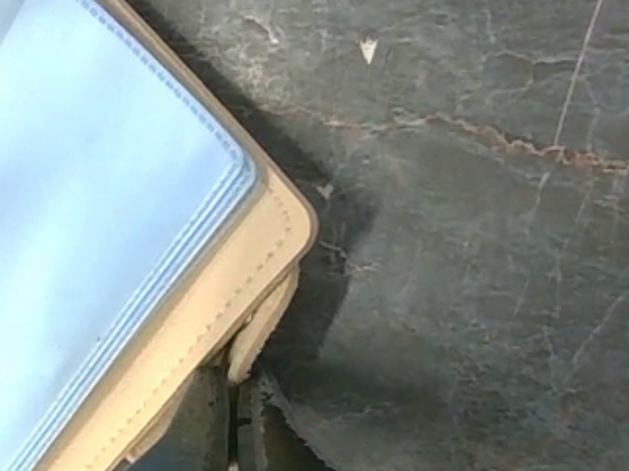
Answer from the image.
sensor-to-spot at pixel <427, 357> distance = 0.143 m
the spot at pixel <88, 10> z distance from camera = 0.144 m
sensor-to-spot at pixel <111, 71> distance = 0.142 m
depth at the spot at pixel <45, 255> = 0.147 m
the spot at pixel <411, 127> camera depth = 0.141 m
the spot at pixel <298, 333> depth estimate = 0.149 m
